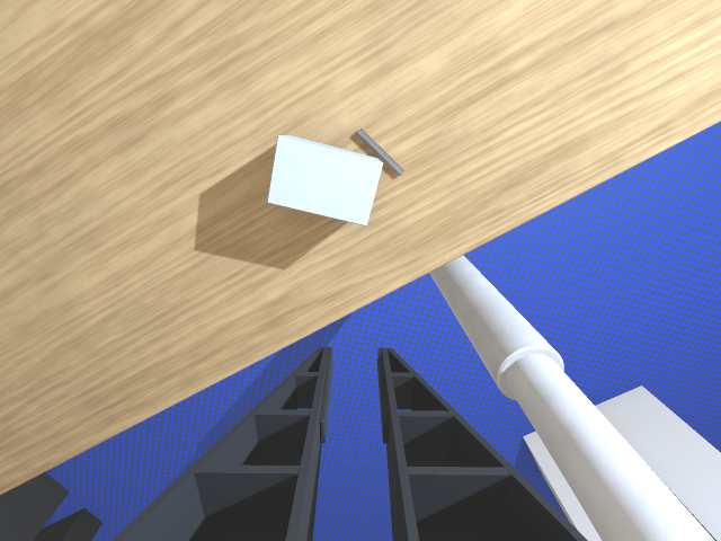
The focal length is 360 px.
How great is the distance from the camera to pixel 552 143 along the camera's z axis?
38.8cm

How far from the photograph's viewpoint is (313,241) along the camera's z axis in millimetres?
417

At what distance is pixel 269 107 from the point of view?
36.4cm

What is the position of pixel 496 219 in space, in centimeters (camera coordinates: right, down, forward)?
(15.7, -5.9, 41.6)

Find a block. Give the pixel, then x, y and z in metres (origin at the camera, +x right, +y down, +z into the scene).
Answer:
[323, 179], at (-0.033, -0.082, 0.323)

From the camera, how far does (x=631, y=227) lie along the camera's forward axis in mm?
1385

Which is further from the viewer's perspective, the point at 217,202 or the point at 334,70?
the point at 217,202

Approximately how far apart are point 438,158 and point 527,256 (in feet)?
3.851

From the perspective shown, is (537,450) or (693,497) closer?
(693,497)

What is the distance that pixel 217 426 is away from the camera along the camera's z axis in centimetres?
165.1

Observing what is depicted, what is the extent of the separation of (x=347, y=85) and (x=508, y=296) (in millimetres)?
1308

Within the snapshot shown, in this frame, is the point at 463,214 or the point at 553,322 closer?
the point at 463,214

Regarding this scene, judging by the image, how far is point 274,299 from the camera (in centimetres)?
44.1

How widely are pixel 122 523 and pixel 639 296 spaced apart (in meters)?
2.699

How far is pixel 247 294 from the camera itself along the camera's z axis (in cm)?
43.7

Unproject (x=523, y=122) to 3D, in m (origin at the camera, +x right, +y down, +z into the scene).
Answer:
(0.172, -0.157, 0.379)

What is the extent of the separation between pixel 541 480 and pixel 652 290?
1113 millimetres

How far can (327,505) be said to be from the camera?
1.866m
